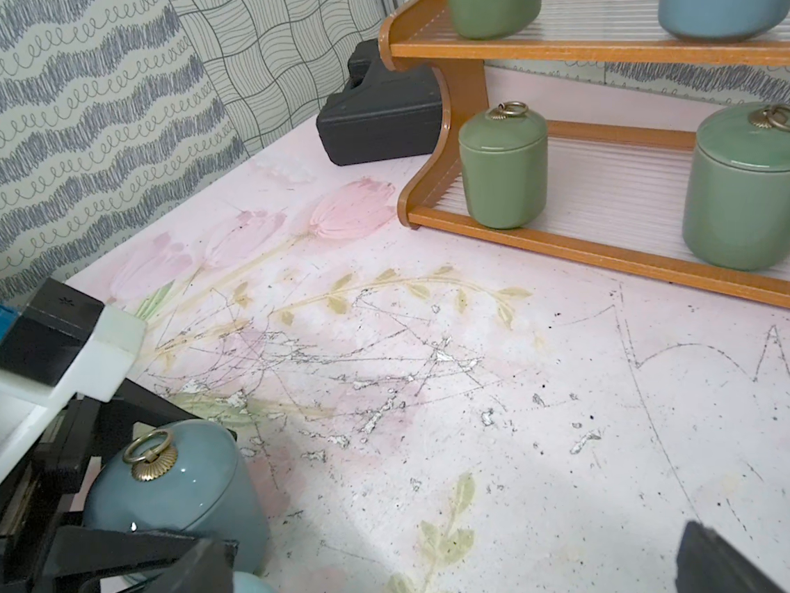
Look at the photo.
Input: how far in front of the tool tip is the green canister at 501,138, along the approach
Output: 12.8 in
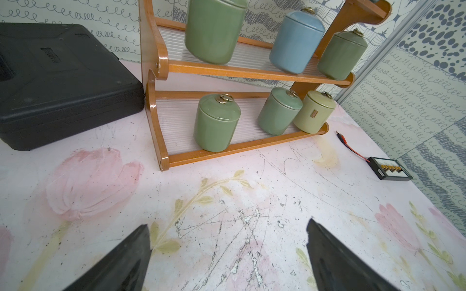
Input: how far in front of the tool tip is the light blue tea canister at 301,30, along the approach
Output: 9.9 in
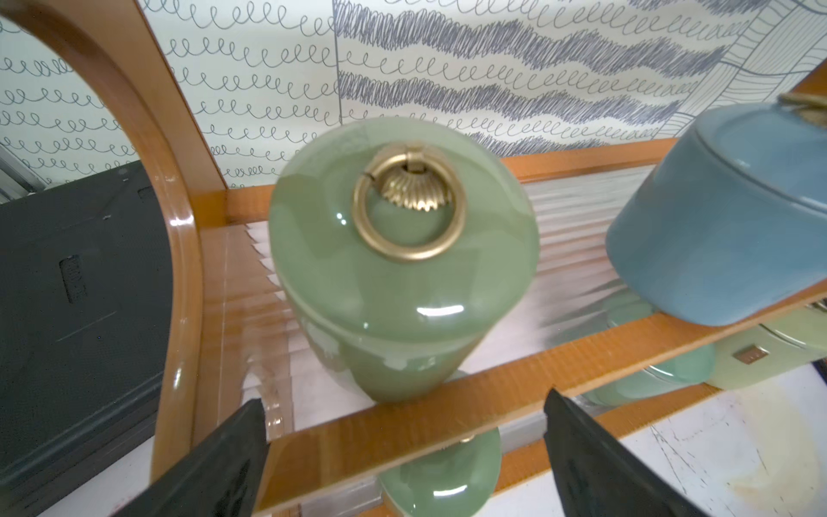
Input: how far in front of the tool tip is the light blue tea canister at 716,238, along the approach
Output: 1.9 in
